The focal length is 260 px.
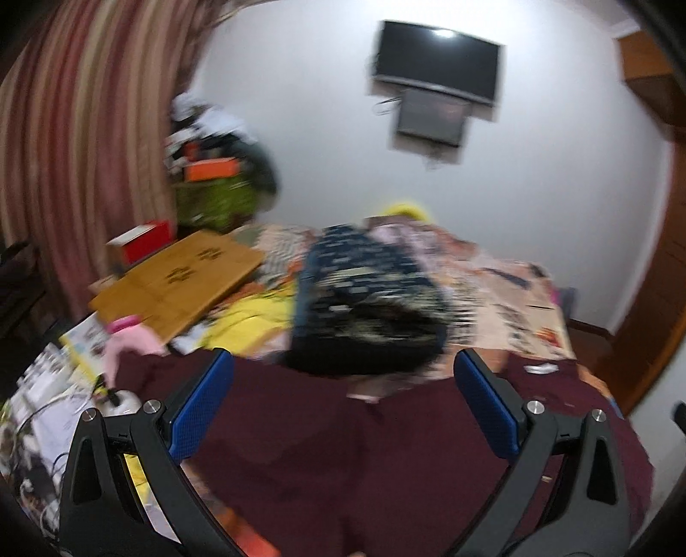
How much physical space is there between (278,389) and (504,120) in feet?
5.489

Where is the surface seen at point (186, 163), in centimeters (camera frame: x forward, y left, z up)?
(117.6, 87.8, 63.3)

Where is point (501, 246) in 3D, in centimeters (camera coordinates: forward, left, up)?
(146.5, -100.6, 19.3)

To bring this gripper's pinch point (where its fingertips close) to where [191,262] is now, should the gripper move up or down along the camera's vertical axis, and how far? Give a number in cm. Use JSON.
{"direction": "up", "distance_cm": 7.6}

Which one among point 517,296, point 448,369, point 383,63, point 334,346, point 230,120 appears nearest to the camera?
point 334,346

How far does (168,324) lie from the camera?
1.622 feet

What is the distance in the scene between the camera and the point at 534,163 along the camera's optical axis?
1173 millimetres

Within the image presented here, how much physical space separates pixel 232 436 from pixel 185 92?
6.766 ft

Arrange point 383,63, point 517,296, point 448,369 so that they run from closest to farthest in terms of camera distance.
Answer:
point 448,369 → point 517,296 → point 383,63

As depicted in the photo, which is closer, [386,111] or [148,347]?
[148,347]

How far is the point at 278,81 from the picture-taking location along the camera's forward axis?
1.321 metres

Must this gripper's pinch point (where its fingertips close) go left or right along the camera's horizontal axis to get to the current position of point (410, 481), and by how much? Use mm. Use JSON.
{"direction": "right", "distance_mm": 71}

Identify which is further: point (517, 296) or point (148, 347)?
point (517, 296)

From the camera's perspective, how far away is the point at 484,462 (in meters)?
0.224

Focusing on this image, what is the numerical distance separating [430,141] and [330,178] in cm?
65.2

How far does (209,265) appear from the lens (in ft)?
2.313

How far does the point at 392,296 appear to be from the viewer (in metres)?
0.326

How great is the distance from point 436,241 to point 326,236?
1.688 feet

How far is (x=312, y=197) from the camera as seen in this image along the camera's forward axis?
163.6 centimetres

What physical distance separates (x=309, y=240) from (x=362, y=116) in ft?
2.863

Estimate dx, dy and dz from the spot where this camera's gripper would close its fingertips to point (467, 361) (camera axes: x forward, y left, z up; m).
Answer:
(-0.033, -0.052, -0.001)

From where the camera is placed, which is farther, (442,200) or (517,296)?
(442,200)

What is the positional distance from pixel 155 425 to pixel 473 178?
5.396 ft

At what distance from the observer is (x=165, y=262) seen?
0.666 metres

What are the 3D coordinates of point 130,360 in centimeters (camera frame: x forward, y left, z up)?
(35.6, 40.4, -15.7)

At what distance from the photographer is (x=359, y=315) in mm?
342

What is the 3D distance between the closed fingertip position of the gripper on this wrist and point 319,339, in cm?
23.8
